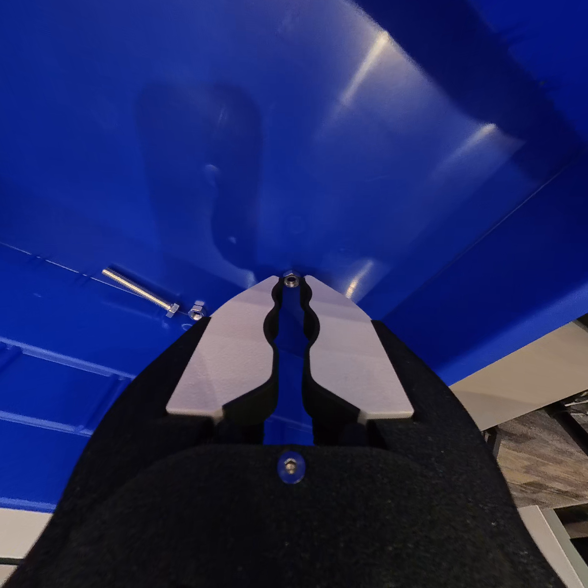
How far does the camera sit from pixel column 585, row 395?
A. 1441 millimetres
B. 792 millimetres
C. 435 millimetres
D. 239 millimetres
A

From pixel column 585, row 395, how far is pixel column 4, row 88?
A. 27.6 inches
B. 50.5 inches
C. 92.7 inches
C

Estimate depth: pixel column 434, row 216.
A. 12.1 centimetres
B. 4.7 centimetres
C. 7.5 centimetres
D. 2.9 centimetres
A

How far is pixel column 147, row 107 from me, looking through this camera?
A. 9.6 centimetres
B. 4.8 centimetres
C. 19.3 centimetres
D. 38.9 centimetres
A

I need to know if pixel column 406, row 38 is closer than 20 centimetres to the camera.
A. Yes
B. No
A

